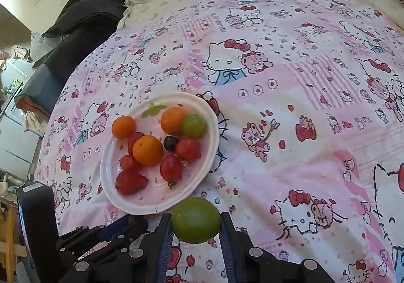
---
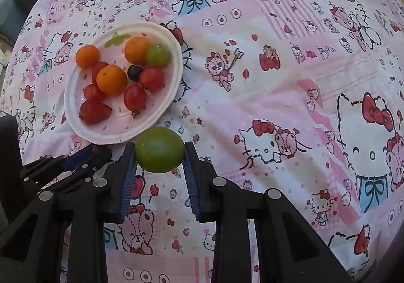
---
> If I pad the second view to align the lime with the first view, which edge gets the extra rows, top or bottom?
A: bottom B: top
B
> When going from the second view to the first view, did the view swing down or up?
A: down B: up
B
